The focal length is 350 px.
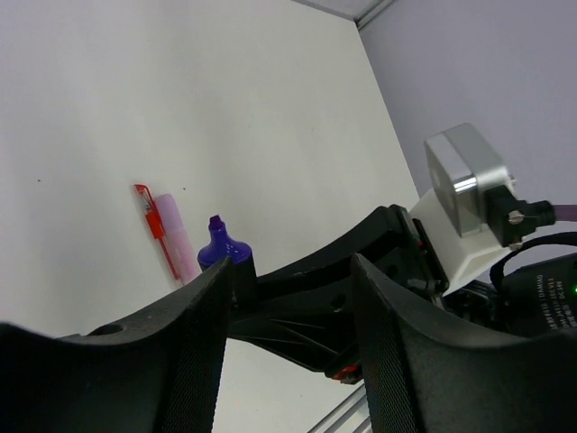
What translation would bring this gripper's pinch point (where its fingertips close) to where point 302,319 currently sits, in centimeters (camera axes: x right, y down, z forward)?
(0.7, 4.0, 5.4)

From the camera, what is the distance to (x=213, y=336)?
11.0cm

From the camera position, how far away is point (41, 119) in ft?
1.16

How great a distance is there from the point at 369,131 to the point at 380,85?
222mm

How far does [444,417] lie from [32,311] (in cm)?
35.9

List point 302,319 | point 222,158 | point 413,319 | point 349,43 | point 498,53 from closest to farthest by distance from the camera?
point 413,319, point 302,319, point 222,158, point 498,53, point 349,43

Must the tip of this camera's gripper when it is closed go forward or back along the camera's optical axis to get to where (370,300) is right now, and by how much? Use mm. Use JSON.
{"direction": "back", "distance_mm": 40}

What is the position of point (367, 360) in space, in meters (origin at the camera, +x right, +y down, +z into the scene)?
(0.024, 0.047, 0.116)

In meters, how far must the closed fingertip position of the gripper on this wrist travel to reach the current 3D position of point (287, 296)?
0.06

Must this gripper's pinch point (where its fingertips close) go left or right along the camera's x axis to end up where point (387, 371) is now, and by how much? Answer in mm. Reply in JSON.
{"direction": "right", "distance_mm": 26}

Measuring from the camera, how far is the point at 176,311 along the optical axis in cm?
8.8

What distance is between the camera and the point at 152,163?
1.373ft

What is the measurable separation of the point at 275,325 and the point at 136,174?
284 millimetres

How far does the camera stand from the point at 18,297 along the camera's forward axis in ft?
1.00

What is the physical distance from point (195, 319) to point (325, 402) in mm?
463

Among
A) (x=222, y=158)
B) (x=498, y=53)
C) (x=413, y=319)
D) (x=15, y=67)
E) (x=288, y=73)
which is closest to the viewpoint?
(x=413, y=319)

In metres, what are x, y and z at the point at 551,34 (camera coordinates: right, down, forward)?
(0.477, -0.340, 0.648)

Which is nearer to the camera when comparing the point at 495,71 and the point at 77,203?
the point at 77,203

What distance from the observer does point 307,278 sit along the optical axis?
0.21m

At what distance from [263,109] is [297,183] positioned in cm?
13.0

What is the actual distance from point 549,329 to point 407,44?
81.3cm

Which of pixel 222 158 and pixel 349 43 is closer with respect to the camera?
pixel 222 158

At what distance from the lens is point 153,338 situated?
6.8 cm

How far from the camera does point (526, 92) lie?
0.69 meters

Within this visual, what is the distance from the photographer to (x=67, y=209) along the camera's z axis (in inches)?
13.68

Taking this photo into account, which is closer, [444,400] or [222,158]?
[444,400]

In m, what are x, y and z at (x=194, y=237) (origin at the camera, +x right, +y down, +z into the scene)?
(-0.120, 0.024, 0.428)
